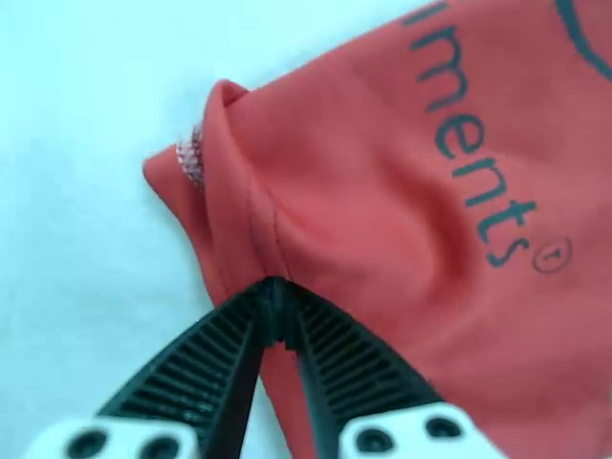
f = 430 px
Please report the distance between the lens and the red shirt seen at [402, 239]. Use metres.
0.136 metres
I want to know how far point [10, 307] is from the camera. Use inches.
5.8 inches
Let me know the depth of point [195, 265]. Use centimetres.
14.2 centimetres
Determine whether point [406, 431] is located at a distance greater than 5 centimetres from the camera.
yep
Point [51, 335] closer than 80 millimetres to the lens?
nope
